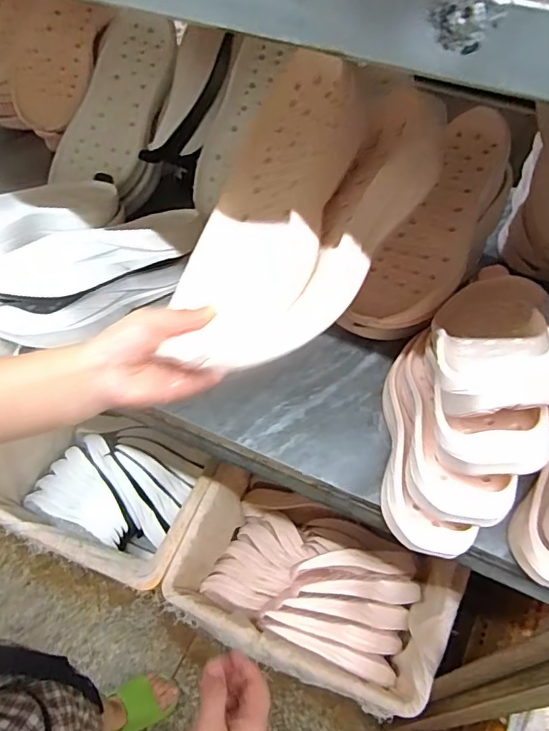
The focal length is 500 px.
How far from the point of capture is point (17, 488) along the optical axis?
1.101 m

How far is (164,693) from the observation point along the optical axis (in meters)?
1.065

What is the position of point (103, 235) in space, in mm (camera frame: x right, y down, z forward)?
(-165, -121, 495)

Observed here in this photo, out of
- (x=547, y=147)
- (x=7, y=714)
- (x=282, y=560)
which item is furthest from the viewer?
(x=282, y=560)

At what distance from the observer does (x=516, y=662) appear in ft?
1.859

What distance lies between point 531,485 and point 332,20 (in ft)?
1.333

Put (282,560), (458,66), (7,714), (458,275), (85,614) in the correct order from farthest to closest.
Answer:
(85,614) > (282,560) > (458,275) > (7,714) > (458,66)

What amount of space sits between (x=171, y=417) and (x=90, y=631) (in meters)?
0.984

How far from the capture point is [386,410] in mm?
531

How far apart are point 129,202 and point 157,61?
19.1 centimetres

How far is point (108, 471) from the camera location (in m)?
1.137

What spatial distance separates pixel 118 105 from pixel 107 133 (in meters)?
0.039

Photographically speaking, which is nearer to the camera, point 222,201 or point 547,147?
point 222,201

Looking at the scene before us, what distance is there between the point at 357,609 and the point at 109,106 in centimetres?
90.7

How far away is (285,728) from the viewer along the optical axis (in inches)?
42.36

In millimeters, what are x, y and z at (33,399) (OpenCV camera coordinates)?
(-185, 29, 378)

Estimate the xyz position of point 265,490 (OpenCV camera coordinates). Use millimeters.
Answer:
(-22, 292, 1126)

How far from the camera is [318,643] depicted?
34.00 inches

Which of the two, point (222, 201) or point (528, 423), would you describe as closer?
point (528, 423)

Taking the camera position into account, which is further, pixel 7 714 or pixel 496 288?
pixel 496 288

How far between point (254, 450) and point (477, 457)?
0.223 m

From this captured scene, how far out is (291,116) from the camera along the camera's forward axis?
1.424 ft

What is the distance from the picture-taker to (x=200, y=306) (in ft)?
1.307
